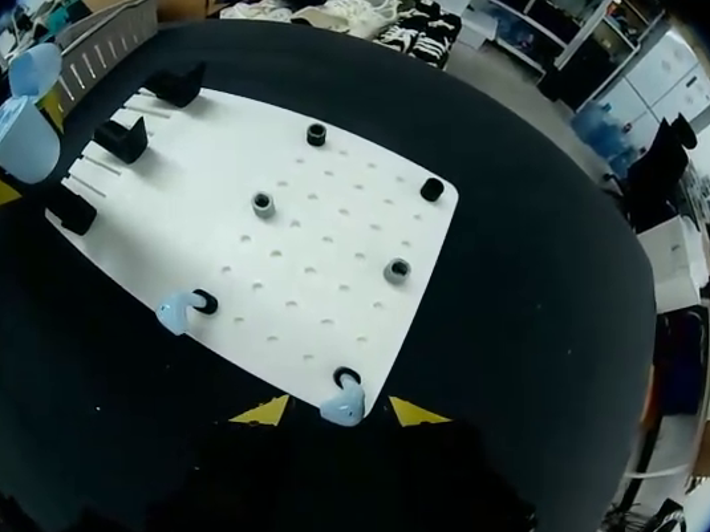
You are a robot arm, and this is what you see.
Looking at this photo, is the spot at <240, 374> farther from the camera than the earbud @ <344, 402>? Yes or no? Yes
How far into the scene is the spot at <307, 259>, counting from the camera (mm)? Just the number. 145
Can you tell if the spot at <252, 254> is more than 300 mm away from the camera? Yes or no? No
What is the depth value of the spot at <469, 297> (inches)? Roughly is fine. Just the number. 6
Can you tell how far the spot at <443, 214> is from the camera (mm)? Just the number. 169
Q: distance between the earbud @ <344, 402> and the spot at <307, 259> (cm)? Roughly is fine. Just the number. 8
